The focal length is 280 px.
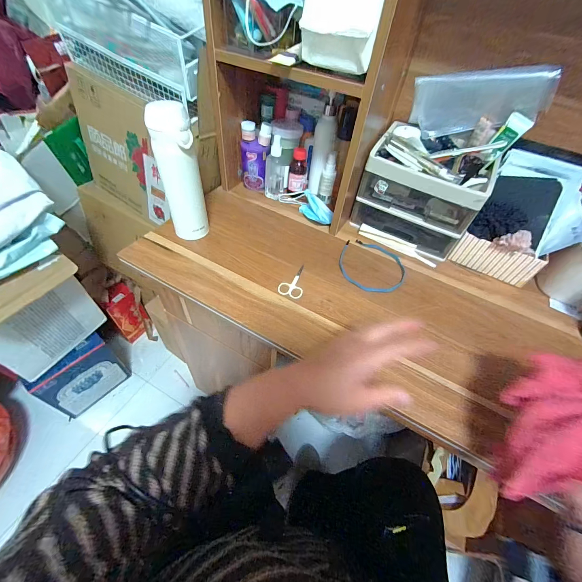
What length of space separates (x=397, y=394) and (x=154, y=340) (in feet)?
3.635

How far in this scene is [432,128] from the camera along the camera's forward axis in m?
0.536

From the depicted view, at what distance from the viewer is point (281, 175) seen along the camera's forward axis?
637mm

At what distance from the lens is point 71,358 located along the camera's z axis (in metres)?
0.880

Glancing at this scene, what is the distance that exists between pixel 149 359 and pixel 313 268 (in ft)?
2.995

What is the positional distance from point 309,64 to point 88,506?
58.1 cm

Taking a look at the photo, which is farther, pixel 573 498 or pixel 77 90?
pixel 77 90

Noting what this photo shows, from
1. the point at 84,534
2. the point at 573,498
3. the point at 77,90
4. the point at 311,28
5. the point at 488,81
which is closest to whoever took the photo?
the point at 84,534

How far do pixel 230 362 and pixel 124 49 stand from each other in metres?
0.638

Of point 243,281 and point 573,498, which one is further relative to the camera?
point 243,281

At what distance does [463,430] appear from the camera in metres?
0.360

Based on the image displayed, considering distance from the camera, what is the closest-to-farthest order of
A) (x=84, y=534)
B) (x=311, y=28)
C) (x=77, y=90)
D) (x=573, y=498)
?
1. (x=84, y=534)
2. (x=573, y=498)
3. (x=311, y=28)
4. (x=77, y=90)

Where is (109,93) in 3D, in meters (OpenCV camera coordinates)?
(-0.379, -0.414, 0.584)

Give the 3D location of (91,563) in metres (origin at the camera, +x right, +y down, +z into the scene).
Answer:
(-0.127, 0.174, 0.178)

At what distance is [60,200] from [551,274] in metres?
1.134

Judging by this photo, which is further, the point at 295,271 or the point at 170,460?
the point at 295,271

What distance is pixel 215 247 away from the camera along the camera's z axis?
53.5cm

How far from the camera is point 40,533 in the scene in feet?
0.638

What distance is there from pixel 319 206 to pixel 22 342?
0.816 meters

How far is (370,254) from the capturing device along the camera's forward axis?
0.558 m

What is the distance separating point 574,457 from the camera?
254 mm

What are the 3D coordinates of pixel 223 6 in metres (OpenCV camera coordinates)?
(-0.106, -0.449, 0.439)

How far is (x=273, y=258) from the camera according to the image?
535mm
